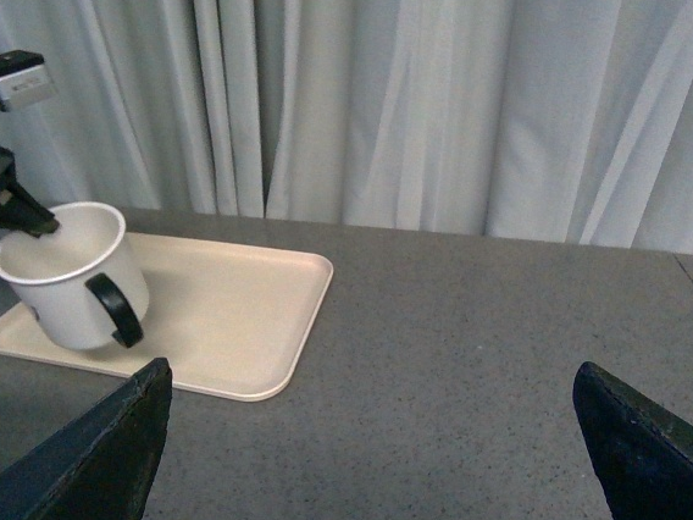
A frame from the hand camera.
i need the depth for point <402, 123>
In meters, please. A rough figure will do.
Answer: Looks like 0.57 meters.
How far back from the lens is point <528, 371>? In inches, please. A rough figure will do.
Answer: The camera is 17 inches from point <528, 371>.
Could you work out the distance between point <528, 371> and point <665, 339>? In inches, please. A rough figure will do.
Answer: Roughly 6 inches.
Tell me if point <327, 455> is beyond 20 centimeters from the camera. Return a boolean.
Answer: true
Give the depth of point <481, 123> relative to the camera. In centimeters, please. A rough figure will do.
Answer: Point <481, 123> sits about 58 centimeters away.
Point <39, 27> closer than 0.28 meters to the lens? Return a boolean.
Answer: false
